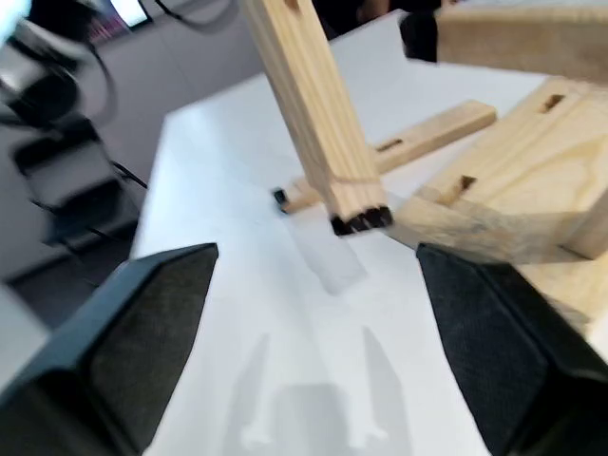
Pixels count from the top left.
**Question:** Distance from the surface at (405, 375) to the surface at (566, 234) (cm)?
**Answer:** about 12.5 centimetres

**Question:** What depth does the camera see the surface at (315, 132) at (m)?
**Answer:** about 0.128 metres

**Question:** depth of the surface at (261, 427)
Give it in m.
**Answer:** about 0.165 metres

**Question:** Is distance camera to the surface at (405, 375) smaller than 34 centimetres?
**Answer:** yep

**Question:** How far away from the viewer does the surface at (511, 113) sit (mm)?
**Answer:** about 266 millimetres

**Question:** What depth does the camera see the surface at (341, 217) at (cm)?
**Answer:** about 12.8 centimetres

